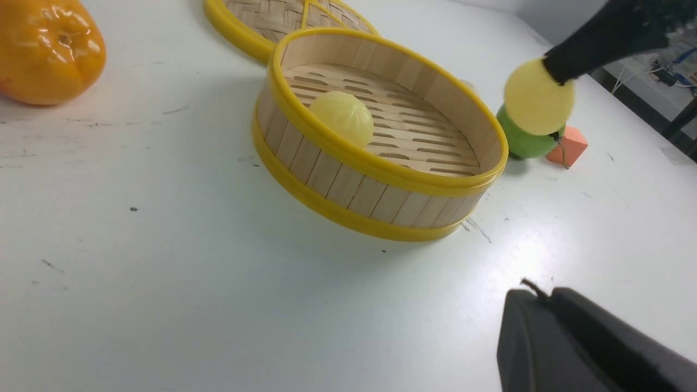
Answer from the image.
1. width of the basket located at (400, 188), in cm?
Around 19.2 centimetres
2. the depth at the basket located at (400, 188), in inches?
Around 13.9 inches
